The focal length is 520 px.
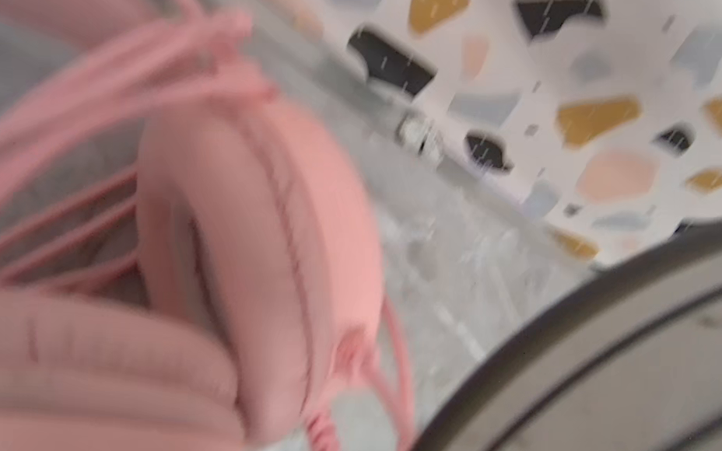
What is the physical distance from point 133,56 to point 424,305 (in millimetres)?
210

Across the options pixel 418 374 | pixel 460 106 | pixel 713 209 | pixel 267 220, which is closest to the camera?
pixel 267 220

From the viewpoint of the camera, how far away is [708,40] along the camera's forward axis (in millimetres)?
251

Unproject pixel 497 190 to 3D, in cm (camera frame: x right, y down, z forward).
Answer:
(10.1, -2.4, 38.3)

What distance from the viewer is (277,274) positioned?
0.443 feet

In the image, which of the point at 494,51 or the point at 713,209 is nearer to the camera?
the point at 494,51

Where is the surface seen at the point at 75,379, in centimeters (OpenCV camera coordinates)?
(-5.3, 2.7, 10.1)

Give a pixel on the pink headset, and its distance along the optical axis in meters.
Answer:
(5, 365), 0.096 meters

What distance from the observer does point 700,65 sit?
265mm

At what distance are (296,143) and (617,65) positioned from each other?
21.4 cm

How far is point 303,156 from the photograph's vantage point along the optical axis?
14.5cm

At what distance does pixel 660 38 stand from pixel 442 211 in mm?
145

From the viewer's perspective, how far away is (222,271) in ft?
0.448

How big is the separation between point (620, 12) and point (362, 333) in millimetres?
204

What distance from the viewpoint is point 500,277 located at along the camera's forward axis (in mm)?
347

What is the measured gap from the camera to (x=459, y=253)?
1.065 feet

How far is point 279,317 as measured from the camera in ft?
0.446

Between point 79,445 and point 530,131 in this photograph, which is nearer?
point 79,445
